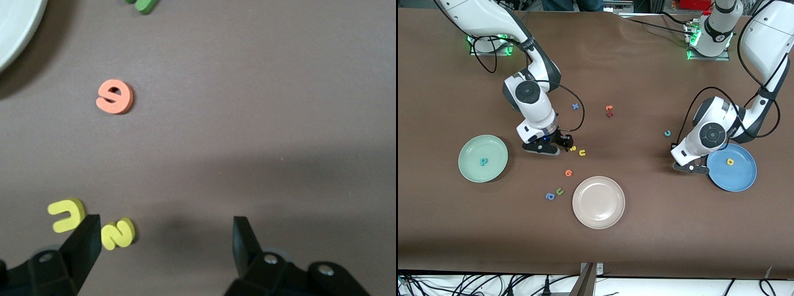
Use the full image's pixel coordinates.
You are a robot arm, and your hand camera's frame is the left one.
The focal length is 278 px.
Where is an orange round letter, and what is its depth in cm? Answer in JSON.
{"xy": [115, 96], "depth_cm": 20.6}
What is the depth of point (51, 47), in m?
0.22
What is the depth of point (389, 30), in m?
0.19
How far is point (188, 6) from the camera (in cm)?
20.8
